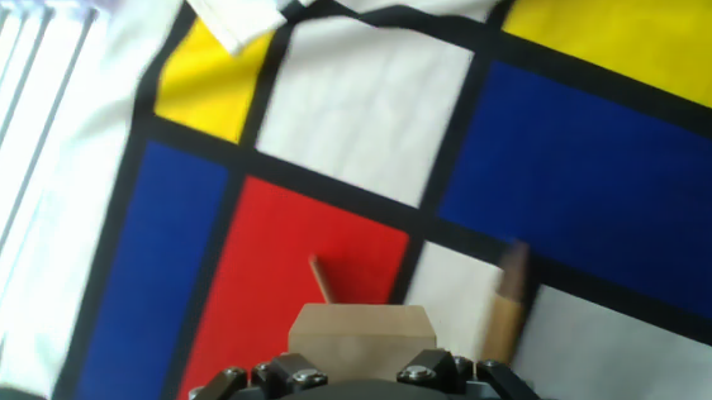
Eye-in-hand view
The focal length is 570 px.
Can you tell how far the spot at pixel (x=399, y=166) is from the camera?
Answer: The spot at pixel (x=399, y=166) sits about 55.3 centimetres away.
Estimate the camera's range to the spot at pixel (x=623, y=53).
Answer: Looks like 52.3 centimetres.
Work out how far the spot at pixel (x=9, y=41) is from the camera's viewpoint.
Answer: The depth is 56.7 centimetres.
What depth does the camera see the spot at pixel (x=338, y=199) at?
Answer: Roughly 56.1 centimetres from the viewpoint.
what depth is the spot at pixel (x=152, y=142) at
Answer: Approximately 56.9 centimetres.
